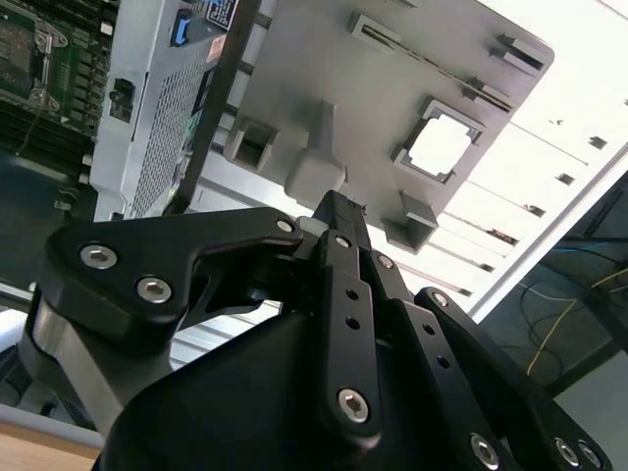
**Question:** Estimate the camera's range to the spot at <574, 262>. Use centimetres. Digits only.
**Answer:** 138

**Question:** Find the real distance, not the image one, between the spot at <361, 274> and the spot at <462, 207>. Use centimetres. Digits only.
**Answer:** 30

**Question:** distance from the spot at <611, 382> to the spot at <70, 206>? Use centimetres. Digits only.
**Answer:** 201

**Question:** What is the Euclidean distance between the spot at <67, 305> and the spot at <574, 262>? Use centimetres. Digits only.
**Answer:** 164

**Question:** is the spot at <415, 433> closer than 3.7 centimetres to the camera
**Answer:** No

